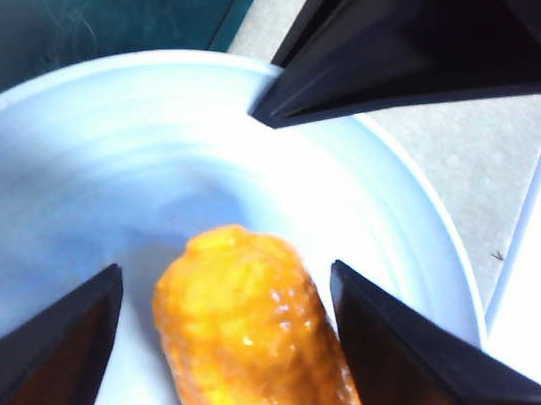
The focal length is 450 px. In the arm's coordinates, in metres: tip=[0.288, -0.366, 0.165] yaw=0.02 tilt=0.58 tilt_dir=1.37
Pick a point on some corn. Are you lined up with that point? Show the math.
Corn: pixel (245, 335)
Where the gripper would land: (231, 274)
Error right in the picture ≈ 0.000 m
Error up in the picture ≈ -0.013 m
Picture right, in the arm's axes = (cos(yaw), sin(yaw)) = (cos(0.02), sin(0.02)) = (1.000, 0.020)
Picture up, in the arm's axes = (-sin(yaw), cos(yaw)) = (-0.020, 1.000)
Move = error right · picture right + error up · picture up = 0.000 · (1.000, 0.020) + (-0.013) · (-0.020, 1.000) = (0.000, -0.013) m
Target = tip + move = (0.288, -0.366) + (0.000, -0.013) = (0.288, -0.379) m
Length of the move = √(0.000² + (-0.013)²) = 0.013 m
Lined up (within 0.02 m)? 0.013 < 0.02, so yes
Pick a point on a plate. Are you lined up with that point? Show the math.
Plate: pixel (51, 215)
Where the gripper would land: (231, 274)
Error right in the picture ≈ -0.056 m
Error up in the picture ≈ 0.019 m
Picture right, in the arm's axes = (cos(yaw), sin(yaw)) = (cos(0.02), sin(0.02)) = (1.000, 0.020)
Picture up, in the arm's axes = (-sin(yaw), cos(yaw)) = (-0.020, 1.000)
Move = error right · picture right + error up · picture up = -0.056 · (1.000, 0.020) + 0.019 · (-0.020, 1.000) = (-0.056, 0.018) m
Target = tip + move = (0.288, -0.366) + (-0.056, 0.018) = (0.232, -0.348) m
Length of the move = √((-0.056)² + 0.018²) = 0.059 m
Lined up (within 0.02 m)? 0.059 ≥ 0.02, so no
